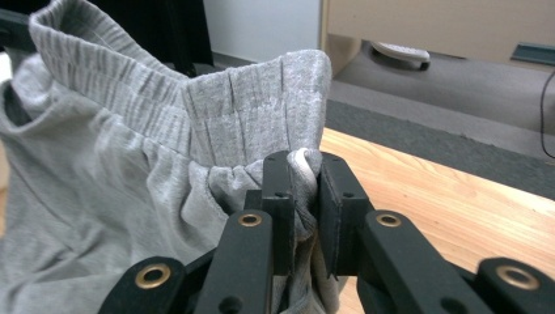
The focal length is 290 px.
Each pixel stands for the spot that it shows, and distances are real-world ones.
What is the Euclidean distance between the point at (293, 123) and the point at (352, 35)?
About 4.7ft.
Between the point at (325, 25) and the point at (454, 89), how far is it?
About 2.7ft.
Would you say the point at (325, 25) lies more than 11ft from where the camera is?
No.
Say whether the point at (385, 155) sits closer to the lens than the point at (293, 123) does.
No.
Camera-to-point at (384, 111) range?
About 4.8ft.
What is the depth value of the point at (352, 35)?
About 4.6ft.
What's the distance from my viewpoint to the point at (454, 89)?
About 5.1ft.
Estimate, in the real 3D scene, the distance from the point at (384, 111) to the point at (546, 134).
About 2.3ft.
